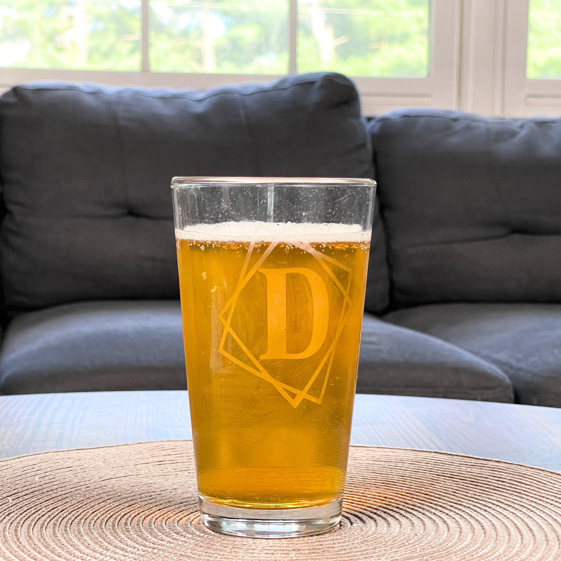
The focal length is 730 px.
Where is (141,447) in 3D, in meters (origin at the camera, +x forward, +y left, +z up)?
(0.55, 0.10, -0.13)

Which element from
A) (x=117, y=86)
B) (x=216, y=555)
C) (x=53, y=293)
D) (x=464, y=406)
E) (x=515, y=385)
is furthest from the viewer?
(x=117, y=86)

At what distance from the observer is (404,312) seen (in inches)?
72.9

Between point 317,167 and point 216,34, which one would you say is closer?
point 317,167

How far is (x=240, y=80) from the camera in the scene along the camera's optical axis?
250cm

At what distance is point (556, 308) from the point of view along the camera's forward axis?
1.75m

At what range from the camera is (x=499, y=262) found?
1.87 meters

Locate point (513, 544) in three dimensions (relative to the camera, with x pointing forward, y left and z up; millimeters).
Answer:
(362, -116, -131)

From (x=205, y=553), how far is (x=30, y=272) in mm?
1444

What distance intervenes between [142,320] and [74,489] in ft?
3.15

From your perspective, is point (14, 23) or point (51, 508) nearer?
point (51, 508)

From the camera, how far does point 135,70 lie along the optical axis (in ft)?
8.05

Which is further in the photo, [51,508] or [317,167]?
[317,167]

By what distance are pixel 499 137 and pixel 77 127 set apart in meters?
1.10

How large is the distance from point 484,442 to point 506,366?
78 centimetres

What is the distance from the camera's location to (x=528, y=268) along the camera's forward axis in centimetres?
188

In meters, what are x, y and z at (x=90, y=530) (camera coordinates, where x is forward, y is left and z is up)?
(0.38, 0.10, -0.13)

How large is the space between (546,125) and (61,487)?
1.89 metres

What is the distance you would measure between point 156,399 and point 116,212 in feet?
3.52

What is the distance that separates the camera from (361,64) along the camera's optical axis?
262 cm

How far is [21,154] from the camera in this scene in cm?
170

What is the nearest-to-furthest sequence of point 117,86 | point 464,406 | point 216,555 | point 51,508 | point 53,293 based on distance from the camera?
point 216,555
point 51,508
point 464,406
point 53,293
point 117,86

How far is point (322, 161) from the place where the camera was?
70.3 inches
